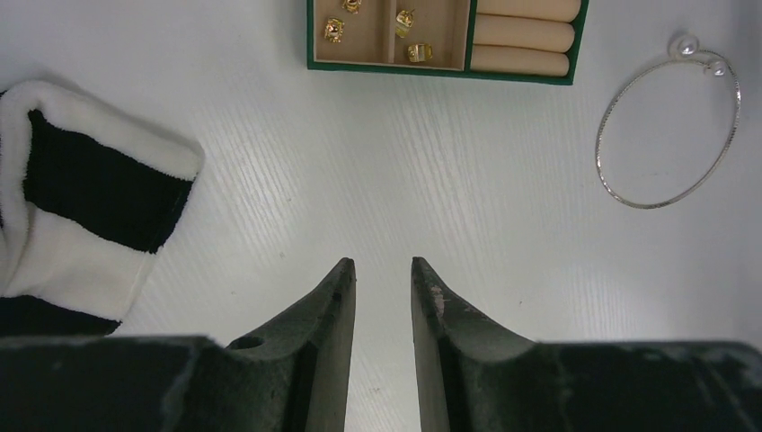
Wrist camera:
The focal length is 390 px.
Seen from the camera, the tiny stud earring seen at (334, 26) lies at a depth of 212 mm.
Relative to the end effector, the green case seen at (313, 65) falls on the left.
The approach-axis offset between the TCP and the green case is 109 mm.
The TCP must translate sideways to align with the tiny stud earring seen at (334, 26), by 26 mm to the left.
